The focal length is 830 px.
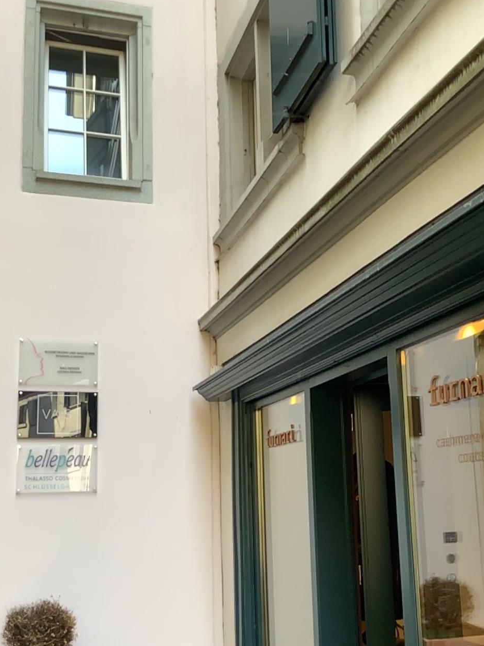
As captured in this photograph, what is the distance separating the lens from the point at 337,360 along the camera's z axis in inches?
147

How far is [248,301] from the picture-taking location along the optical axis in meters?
4.88

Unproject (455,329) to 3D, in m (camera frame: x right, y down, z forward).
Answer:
(0.76, 0.02, 2.95)

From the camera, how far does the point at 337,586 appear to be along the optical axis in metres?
4.01

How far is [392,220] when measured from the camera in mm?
3128

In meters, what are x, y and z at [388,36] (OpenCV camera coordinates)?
(0.57, -1.11, 3.27)

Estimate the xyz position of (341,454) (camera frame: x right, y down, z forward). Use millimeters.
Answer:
(511, 669, 4196)

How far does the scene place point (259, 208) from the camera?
4974 millimetres

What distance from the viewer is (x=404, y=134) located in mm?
2864

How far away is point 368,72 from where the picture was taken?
3.46 meters

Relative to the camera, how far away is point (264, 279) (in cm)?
442

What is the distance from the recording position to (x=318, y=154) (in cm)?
405
